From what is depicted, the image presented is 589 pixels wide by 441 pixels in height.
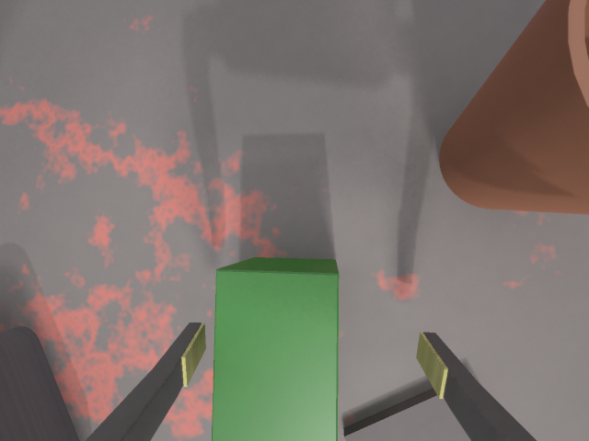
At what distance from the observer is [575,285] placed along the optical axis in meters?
0.141

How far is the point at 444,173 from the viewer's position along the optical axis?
0.486ft

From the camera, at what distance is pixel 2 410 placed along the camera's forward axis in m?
0.147

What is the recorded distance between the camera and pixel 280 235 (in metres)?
0.162

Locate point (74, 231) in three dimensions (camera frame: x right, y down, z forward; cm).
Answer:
(-14.3, 0.7, 17.9)

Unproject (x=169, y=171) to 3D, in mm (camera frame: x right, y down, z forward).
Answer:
(-78, -31, 173)

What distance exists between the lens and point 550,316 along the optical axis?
0.466 feet

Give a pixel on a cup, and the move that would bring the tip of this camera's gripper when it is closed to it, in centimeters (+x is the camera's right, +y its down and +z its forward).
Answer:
(528, 121), offset (5.4, -8.1, -5.3)

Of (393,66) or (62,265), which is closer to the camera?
(393,66)

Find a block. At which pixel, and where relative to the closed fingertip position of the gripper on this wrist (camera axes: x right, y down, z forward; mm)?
(276, 350), offset (-14, -6, -23)

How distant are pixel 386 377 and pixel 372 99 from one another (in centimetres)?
15.6

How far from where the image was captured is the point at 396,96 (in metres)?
0.157

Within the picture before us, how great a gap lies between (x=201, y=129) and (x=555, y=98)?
6.40 inches

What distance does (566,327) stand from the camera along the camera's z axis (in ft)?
0.463

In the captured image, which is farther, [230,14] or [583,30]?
[230,14]

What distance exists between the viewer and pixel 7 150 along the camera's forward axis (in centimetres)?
18.9

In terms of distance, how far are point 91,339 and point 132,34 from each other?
7.82 inches

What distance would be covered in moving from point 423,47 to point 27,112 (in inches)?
10.19

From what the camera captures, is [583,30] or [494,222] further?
[494,222]
